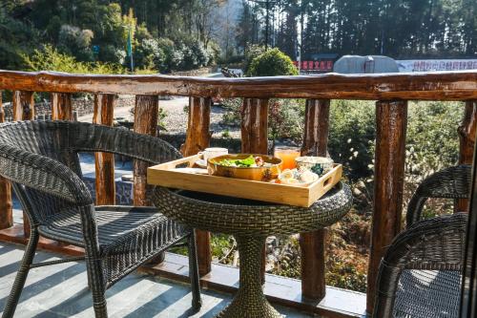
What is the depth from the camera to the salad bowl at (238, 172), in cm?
141.4
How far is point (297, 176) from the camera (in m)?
1.378
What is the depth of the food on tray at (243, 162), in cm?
149.7
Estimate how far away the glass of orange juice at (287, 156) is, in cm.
168.7
